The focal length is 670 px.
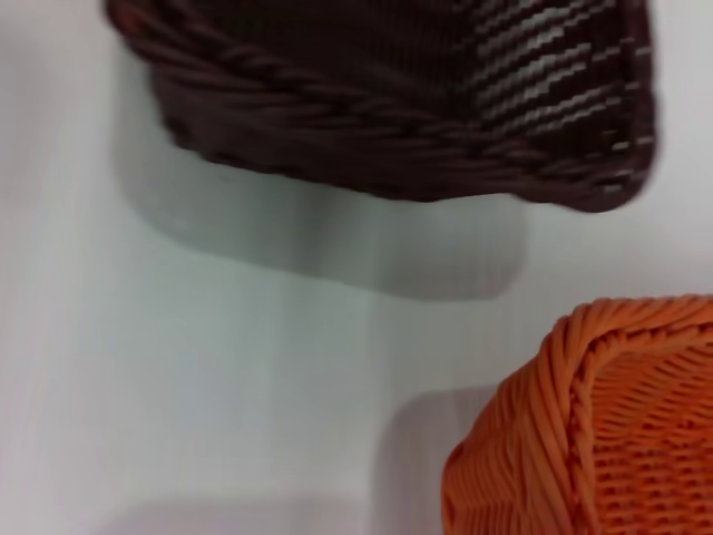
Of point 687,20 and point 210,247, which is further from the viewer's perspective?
point 687,20

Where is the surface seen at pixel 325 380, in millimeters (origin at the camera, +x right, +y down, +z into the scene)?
(-15, 45, 271)

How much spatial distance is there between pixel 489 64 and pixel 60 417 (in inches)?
9.11

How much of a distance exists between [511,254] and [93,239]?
0.660 ft

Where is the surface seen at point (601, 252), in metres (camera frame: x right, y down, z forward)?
(0.134, -0.009, 0.384)

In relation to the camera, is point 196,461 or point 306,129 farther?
point 196,461

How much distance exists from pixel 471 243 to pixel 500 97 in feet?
0.229

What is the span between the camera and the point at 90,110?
0.241 m

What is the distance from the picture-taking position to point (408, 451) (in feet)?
0.939

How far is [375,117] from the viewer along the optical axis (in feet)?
0.603

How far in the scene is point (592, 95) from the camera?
0.275 m

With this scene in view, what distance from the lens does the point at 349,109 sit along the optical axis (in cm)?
17.9

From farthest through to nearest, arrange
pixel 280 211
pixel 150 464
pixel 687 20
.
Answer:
pixel 687 20 → pixel 280 211 → pixel 150 464

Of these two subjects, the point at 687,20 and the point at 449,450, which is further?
the point at 687,20

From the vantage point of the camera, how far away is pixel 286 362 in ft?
0.861

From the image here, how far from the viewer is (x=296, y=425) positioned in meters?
0.260

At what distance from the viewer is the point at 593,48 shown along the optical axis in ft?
0.911

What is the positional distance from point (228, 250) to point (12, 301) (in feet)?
0.247

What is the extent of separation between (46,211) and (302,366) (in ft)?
0.352

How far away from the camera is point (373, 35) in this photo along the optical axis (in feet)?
0.994

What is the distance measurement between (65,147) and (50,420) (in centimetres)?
9.1

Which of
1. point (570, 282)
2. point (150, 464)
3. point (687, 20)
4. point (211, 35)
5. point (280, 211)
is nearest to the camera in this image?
point (211, 35)

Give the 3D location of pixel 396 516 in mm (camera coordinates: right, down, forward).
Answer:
(13, 101, 277)
